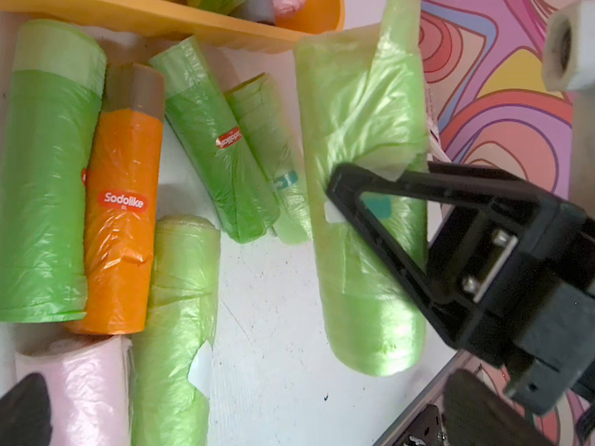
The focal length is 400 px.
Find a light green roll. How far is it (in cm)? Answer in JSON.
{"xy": [254, 98], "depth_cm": 30.9}
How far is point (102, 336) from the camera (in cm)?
21.1
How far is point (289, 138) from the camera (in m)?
0.322
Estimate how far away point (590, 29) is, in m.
0.151
